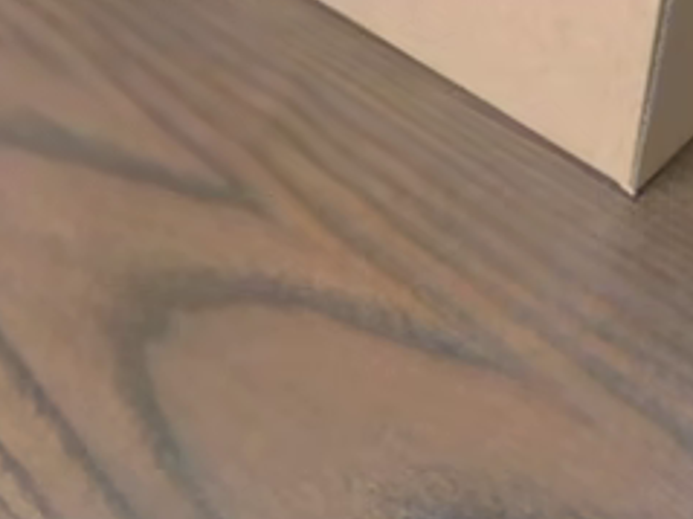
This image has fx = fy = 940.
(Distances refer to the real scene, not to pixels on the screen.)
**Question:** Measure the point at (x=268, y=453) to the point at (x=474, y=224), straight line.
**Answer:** 0.081m

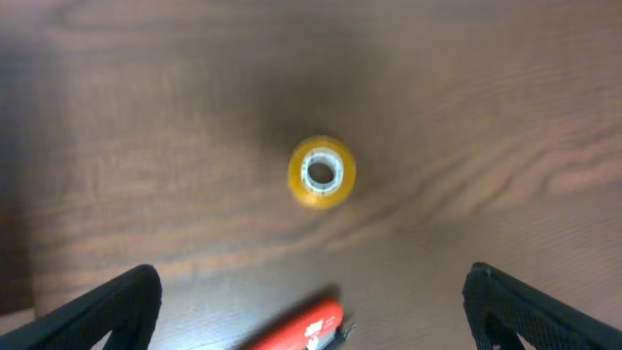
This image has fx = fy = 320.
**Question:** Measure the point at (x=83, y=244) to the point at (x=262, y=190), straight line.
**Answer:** 0.145m

